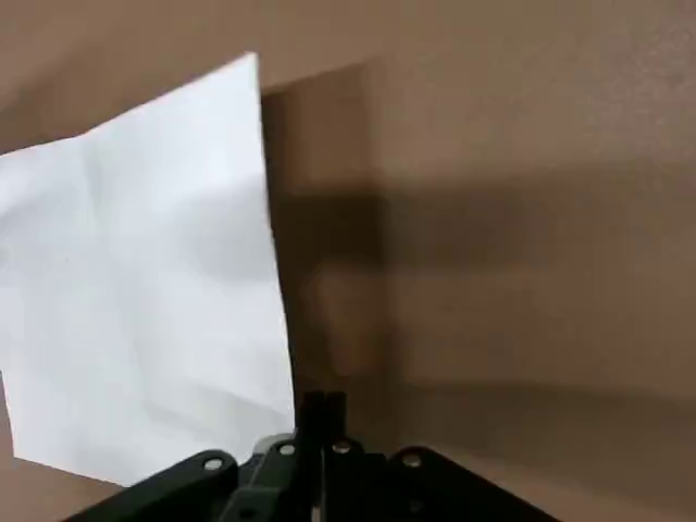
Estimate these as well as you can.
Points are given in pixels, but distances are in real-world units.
The straight-line distance between the spot at (x=655, y=409) and the spot at (x=510, y=84) is 10.1cm.
The camera sees the spot at (x=510, y=84) at a depth of 11.8cm.
The camera depth at the spot at (x=549, y=218) is 12.0cm.
A straight line from the spot at (x=549, y=218) to the spot at (x=637, y=485) would be 8.4cm long.
Along the camera's viewing axis, the spot at (x=655, y=409) is 11.8cm out.
The depth of the spot at (x=637, y=485) is 12.5cm.
The spot at (x=610, y=404) is at a depth of 12.4cm.
